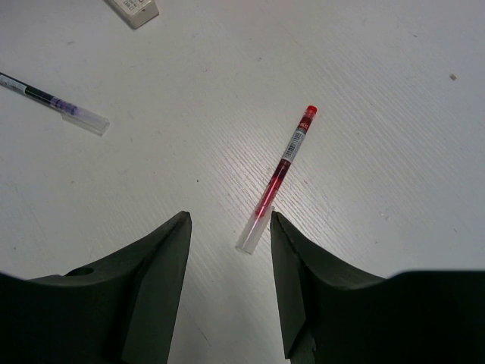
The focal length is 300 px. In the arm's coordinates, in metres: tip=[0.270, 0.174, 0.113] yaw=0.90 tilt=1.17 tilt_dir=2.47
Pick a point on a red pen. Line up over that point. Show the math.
Red pen: pixel (251, 234)
Going straight down, the gripper lands at: (233, 240)
Gap right in the picture ≈ 0.015 m
Gap up in the picture ≈ 0.004 m
Picture right, in the arm's axes = (cos(yaw), sin(yaw)) = (cos(0.90), sin(0.90)) = (0.622, 0.783)
Picture up, in the arm's axes = (-sin(yaw), cos(yaw)) = (-0.783, 0.622)
Move = gap right × picture right + gap up × picture up = 0.015 × (0.622, 0.783) + 0.004 × (-0.783, 0.622) = (0.006, 0.014) m
Goal = tip + move = (0.270, 0.174) + (0.006, 0.014) = (0.276, 0.188) m
Length of the move = √(0.006² + 0.014²) = 0.015 m
Lined up before the move (within 0.02 m)? 0.015 < 0.02, so yes
